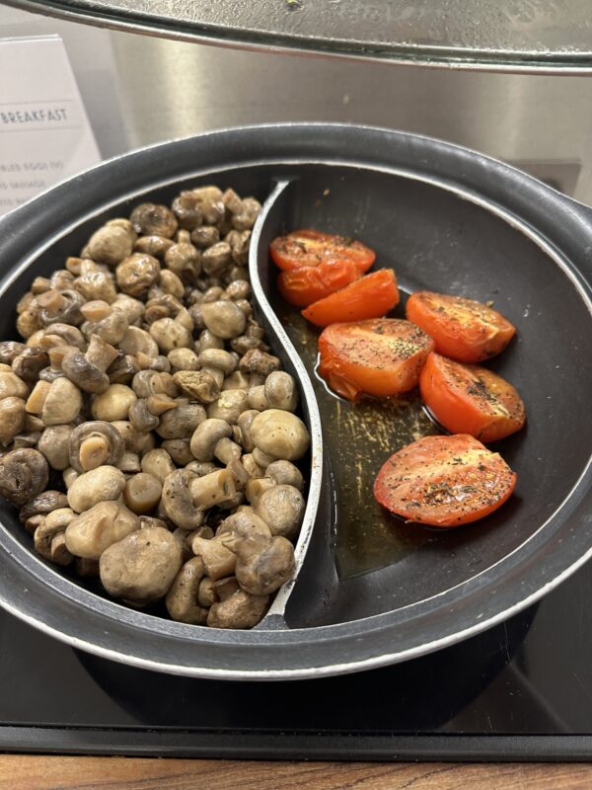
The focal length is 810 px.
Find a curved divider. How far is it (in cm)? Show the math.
Position in the image: (300, 376)
Opposite edges: (276, 187), (284, 625)
Span in pixels = sqrt((284 - 276)^2 + (625 - 187)^2) = 438 px
True span: about 24.1 cm
Distance from the camera = focal length * true span / span in pixels = 810 * 24.1 / 438 = 44.6 cm
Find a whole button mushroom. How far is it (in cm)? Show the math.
Position in the image: (141, 565)
Opposite edges: (104, 586), (179, 545)
Span in pixels = sqrt((179 - 104)^2 + (586 - 545)^2) = 85 px
True span: about 3.6 cm
Distance from the camera = focal length * true span / span in pixels = 810 * 3.6 / 85 = 34.3 cm
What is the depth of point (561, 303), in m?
0.438
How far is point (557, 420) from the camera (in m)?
0.422
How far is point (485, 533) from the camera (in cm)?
39.3
